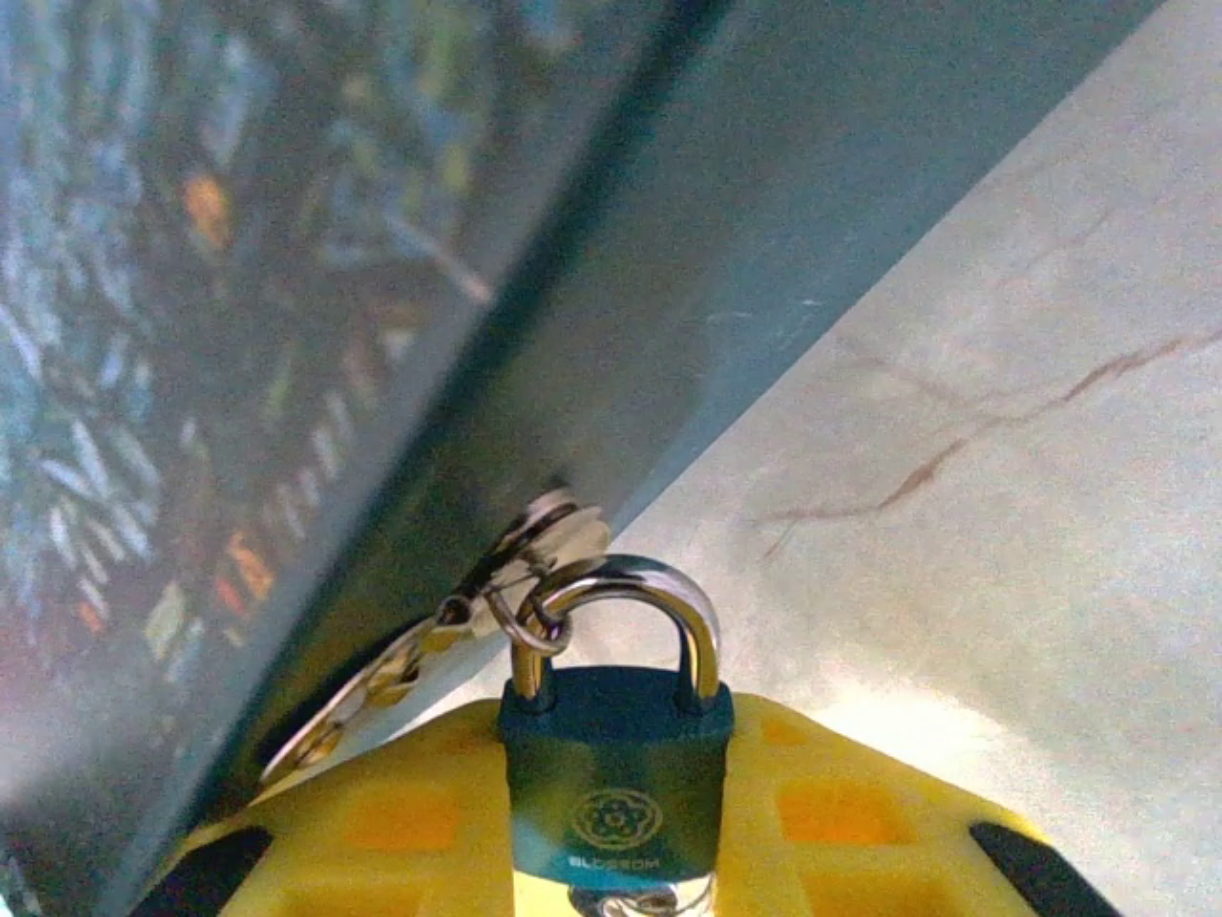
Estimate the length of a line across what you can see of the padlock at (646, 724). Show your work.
Physical size ≈ 2.5 cm
Opposite edges: (499, 724), (732, 724)
Apparent size = 732 - 499 = 233 px
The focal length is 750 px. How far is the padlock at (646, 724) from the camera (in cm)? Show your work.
Distance = focal length · physical size / apparent size = 750 · 2.5 / 233 = 8.0 cm
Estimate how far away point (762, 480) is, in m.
0.10
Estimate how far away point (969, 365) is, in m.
0.09
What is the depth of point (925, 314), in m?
0.09
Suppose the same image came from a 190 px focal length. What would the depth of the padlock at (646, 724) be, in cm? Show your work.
Distance = focal length · physical size / apparent size = 190 · 2.5 / 233 = 2.0 cm
